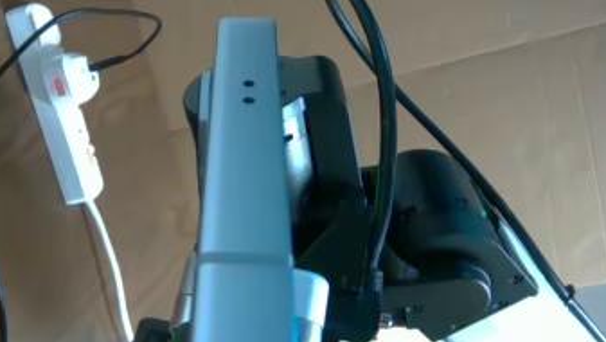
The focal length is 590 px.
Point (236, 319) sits 72 mm from the camera.
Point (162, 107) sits 997 mm from the camera.
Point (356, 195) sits 260 mm from the camera.
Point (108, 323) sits 628 mm from the camera.
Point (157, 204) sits 872 mm from the camera.
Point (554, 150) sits 961 mm from the camera.
